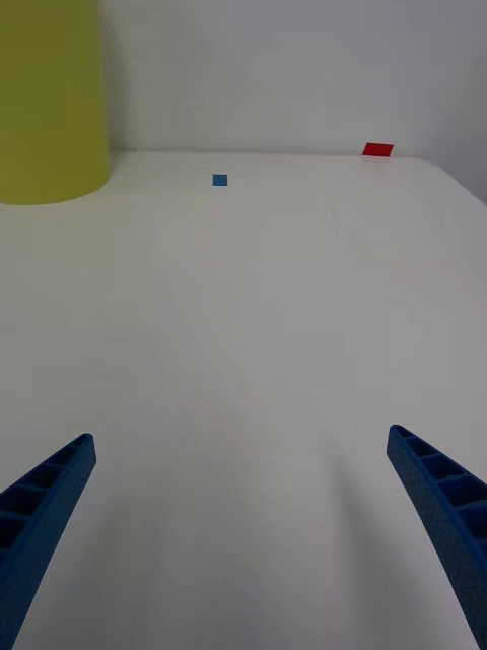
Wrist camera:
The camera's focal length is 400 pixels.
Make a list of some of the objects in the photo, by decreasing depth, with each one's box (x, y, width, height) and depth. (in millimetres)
- red square: [362, 143, 32, 14], 614 mm
- blue square: [213, 174, 15, 13], 515 mm
- yellow cylinder: [0, 0, 109, 204], 399 mm

